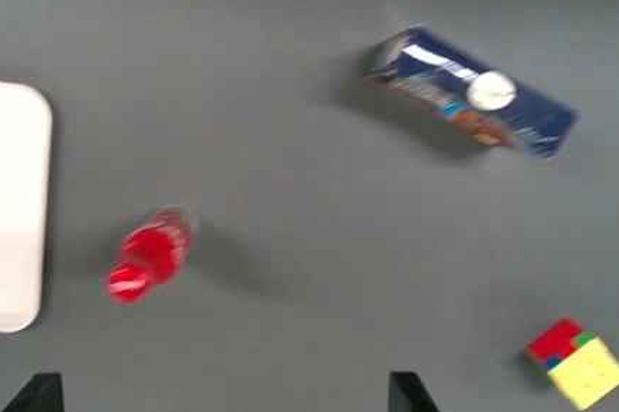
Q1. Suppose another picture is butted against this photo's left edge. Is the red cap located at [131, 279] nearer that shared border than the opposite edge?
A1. yes

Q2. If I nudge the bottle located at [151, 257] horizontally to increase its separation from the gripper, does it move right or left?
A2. left

